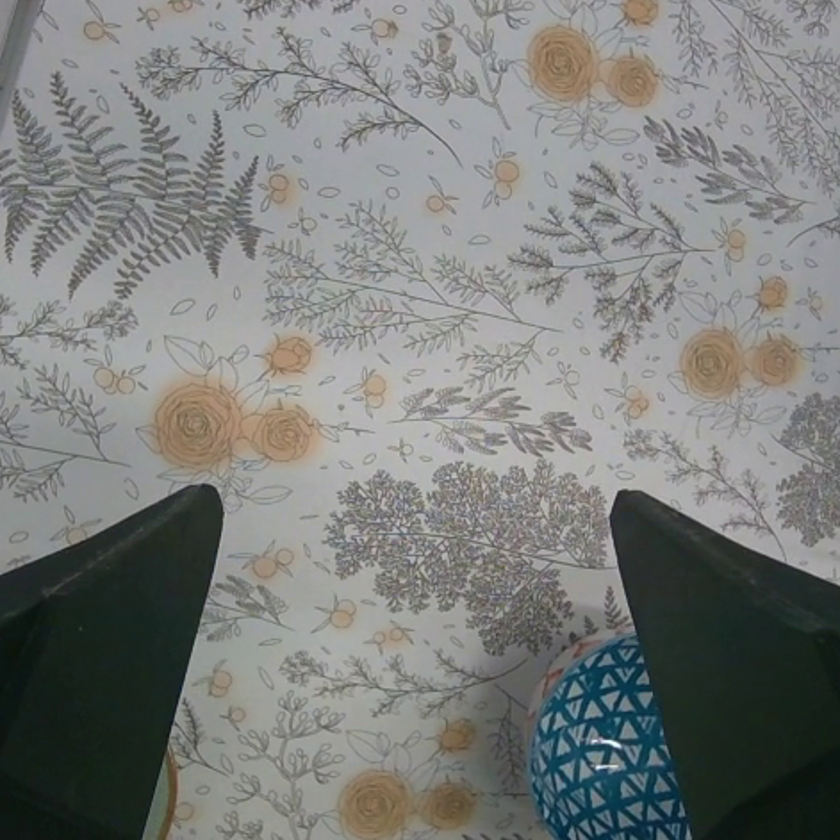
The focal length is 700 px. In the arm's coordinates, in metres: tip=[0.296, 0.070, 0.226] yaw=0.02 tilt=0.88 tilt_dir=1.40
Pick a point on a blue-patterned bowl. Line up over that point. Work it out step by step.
Blue-patterned bowl: at (603, 782)
Spot straight below the gripper: (324, 447)
Error right in the picture ≈ 0.110 m
Error up in the picture ≈ -0.139 m
Picture right, in the arm's axes = (cos(yaw), sin(yaw)) = (cos(0.02), sin(0.02)) = (1.000, 0.020)
Picture up, in the arm's axes = (-sin(yaw), cos(yaw)) = (-0.020, 1.000)
Move = error right · picture right + error up · picture up = 0.110 · (1.000, 0.020) + (-0.139) · (-0.020, 1.000) = (0.113, -0.137) m
Target = tip + move = (0.296, 0.070) + (0.113, -0.137) = (0.409, -0.067) m
Length of the move = √(0.113² + (-0.137)²) = 0.178 m
Lined up to begin with (within 0.02 m)? 0.178 ≥ 0.02, so no
